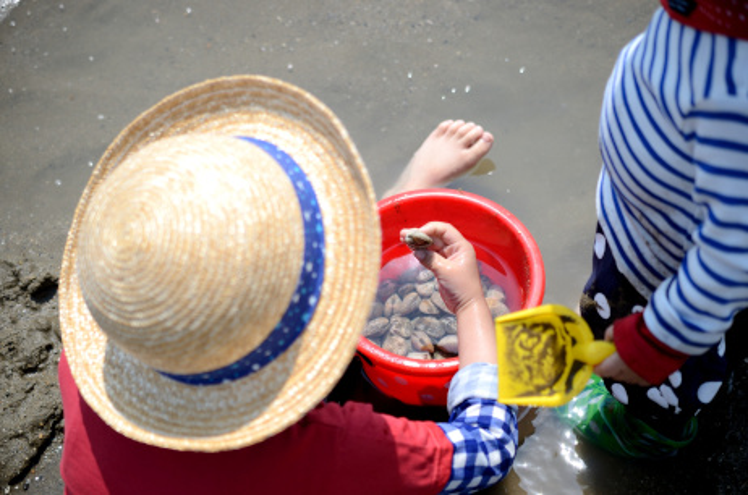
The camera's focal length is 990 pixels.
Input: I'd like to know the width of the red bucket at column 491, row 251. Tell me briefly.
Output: I'd put it at 0.272 metres.
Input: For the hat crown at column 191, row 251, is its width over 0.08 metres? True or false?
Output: true
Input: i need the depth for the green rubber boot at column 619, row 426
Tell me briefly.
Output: 1.120 metres, roughly.
